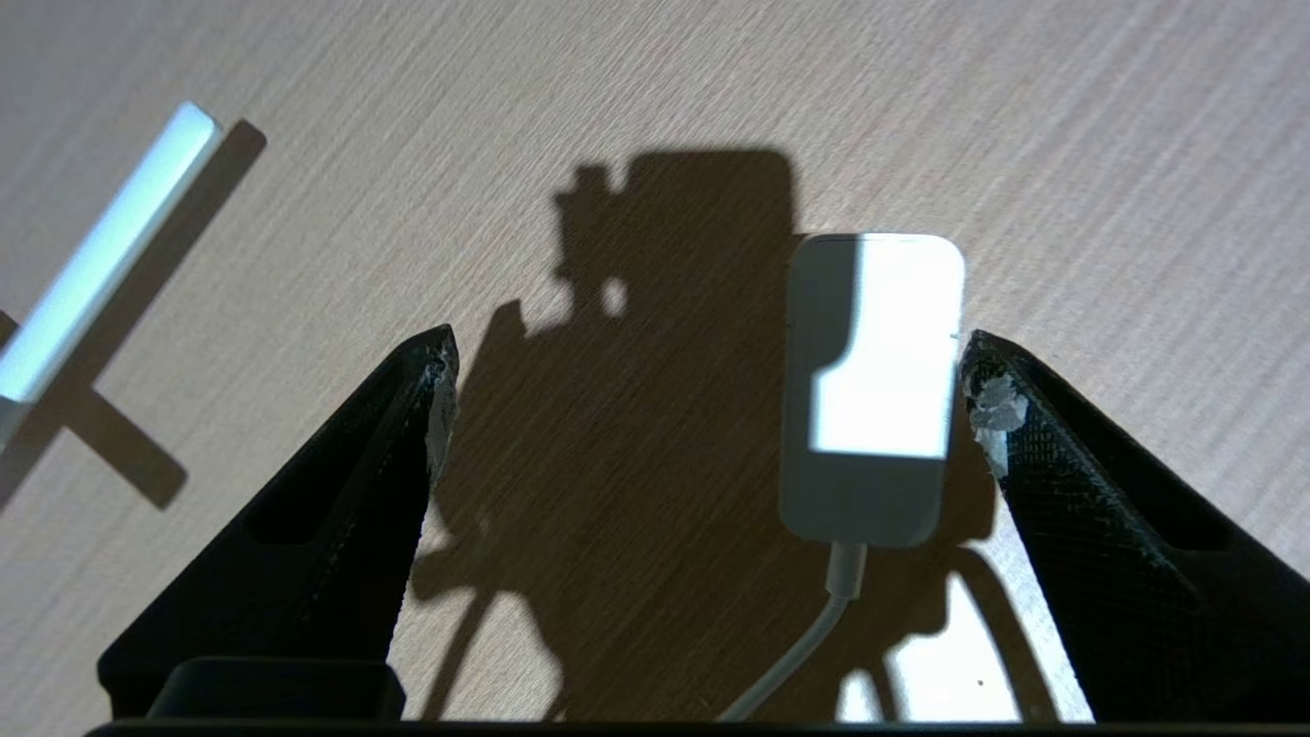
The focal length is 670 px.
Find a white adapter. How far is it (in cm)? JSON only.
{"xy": [875, 283], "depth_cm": 10.9}
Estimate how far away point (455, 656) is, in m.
0.17
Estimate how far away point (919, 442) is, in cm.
11.2
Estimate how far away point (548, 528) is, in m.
0.17
